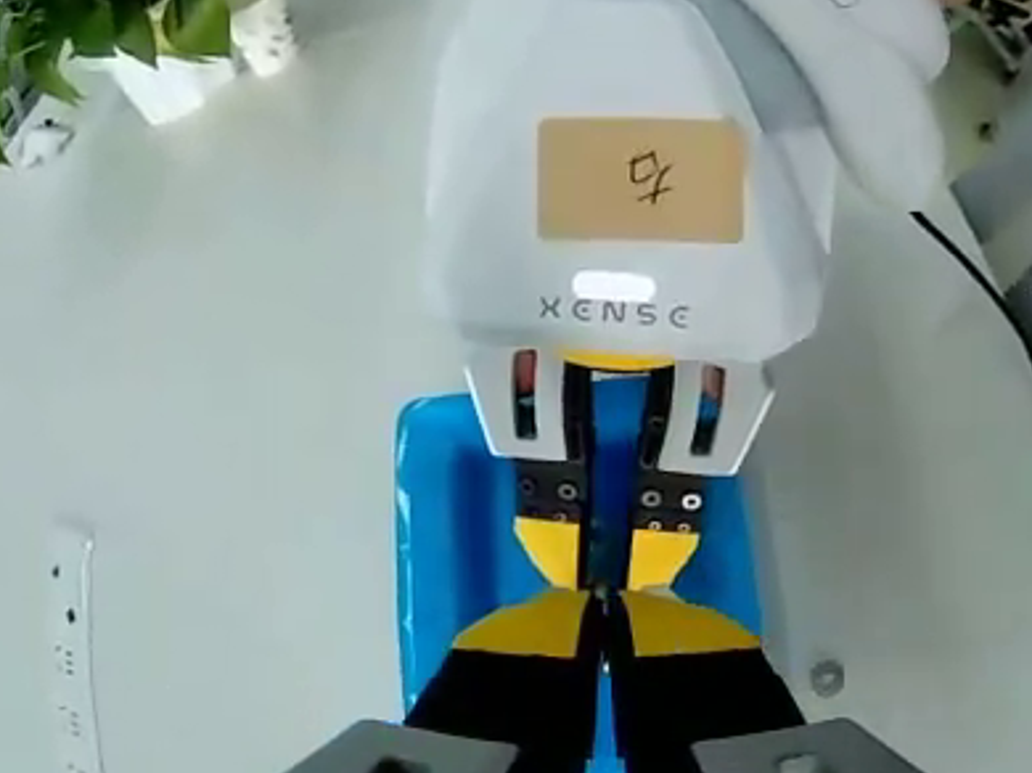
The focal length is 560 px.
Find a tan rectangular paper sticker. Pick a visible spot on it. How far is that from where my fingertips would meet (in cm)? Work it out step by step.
Where the fingertips would meet: pixel (616, 603), depth ≈ 11.6 cm
Tan rectangular paper sticker: pixel (617, 178), depth ≈ 6.6 cm
Forward = object depth - fingertip depth = 6.6 - 11.6 = -5.0 cm
Right of the fingertips ≈ -0.1 cm
Down from the fingertips ≈ -7.8 cm
Straight-line distance = √(forward² + right² + down²) = √((-5.0)² + (-0.1)² + (-7.8)²) = 9.3 cm
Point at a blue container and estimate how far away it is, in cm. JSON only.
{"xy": [464, 565], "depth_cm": 21.7}
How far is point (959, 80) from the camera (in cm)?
156.0
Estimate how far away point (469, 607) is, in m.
0.208
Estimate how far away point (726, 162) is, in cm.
6.4
